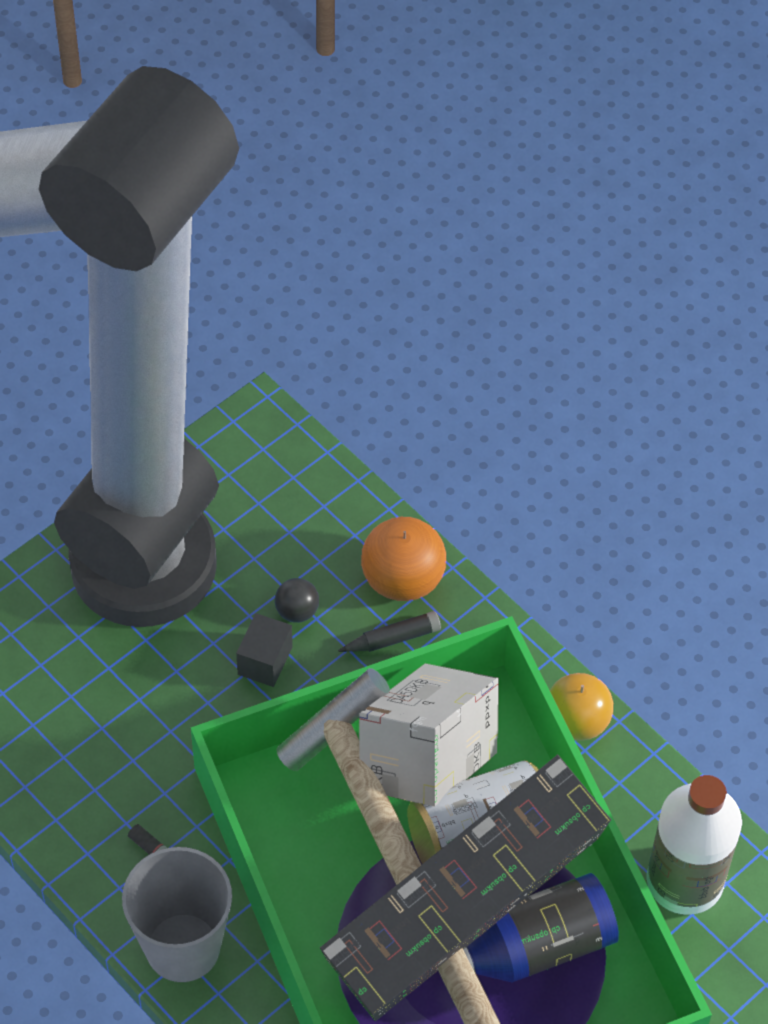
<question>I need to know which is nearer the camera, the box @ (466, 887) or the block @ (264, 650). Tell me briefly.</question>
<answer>The box is closest.</answer>
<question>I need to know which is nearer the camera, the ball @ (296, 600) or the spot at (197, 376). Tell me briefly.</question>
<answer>The ball @ (296, 600) is closest.</answer>
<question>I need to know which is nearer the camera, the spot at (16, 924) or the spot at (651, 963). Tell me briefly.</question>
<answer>The spot at (651, 963) is closest.</answer>
